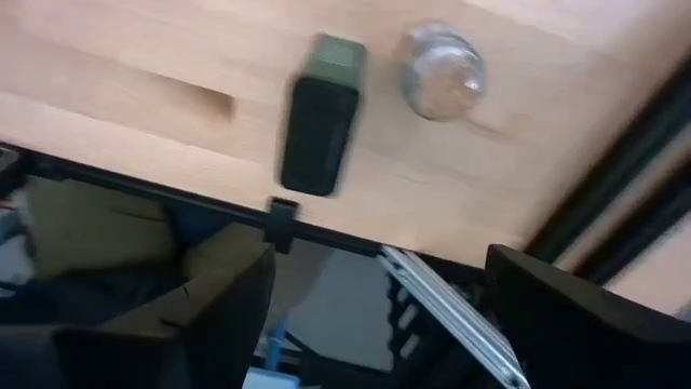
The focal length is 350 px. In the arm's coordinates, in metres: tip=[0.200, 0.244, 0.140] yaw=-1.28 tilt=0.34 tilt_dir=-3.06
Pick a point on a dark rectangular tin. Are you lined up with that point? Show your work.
Dark rectangular tin: pixel (322, 129)
Spot straight below the gripper: (382, 80)
Error right in the picture ≈ -0.027 m
Error up in the picture ≈ 0.009 m, ignoring height (the point only appears below the landing spot because of the viewpoint)
Picture right, in the arm's axes = (cos(yaw), sin(yaw)) = (cos(-1.28), sin(-1.28)) = (0.287, -0.958)
Picture up, in the arm's axes = (-sin(yaw), cos(yaw)) = (0.958, 0.287)
Move = error right × picture right + error up × picture up = -0.027 × (0.287, -0.958) + 0.009 × (0.958, 0.287) = (0.001, 0.028) m
Target = tip + move = (0.200, 0.244) + (0.001, 0.028) = (0.201, 0.272) m
Distance to move = √(0.001² + 0.028²) = 0.028 m
Lined up (within 0.02 m)? 0.028 ≥ 0.02, so no
